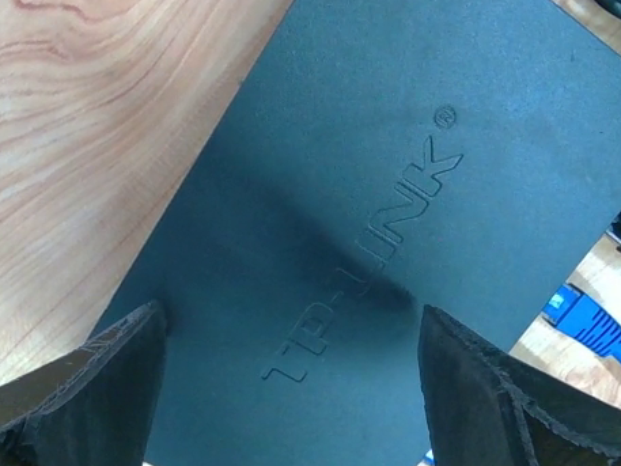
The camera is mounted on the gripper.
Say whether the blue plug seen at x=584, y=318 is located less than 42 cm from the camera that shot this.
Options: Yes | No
Yes

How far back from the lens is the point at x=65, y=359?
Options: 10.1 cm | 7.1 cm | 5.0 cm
10.1 cm

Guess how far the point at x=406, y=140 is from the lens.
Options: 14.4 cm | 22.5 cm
14.4 cm

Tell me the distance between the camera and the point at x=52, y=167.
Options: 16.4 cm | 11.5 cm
16.4 cm

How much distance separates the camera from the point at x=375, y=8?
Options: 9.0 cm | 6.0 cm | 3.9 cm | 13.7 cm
13.7 cm

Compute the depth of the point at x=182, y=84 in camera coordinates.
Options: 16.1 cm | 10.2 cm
16.1 cm

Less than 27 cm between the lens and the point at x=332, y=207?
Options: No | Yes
Yes

